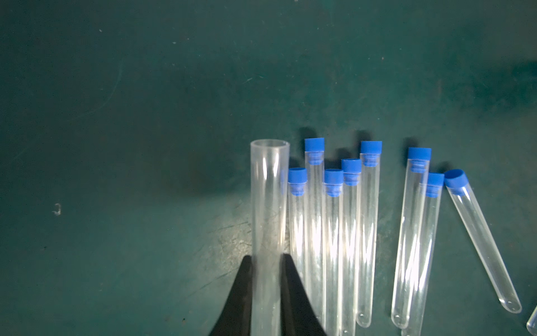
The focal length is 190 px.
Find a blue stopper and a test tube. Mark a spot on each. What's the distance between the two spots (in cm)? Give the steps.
Blue stopper: pixel (332, 174), depth: about 15.2 cm
Test tube: pixel (461, 193), depth: about 17.0 cm
Difference across the image: about 12.5 cm
Depth difference = 17.0 - 15.2 = 1.8 cm
Total distance = sqrt(difference across the image^2 + depth difference^2) = sqrt(12.5^2 + 1.8^2) = 12.6 cm
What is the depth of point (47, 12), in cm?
12.5
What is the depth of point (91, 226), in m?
0.141
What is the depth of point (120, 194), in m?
0.141
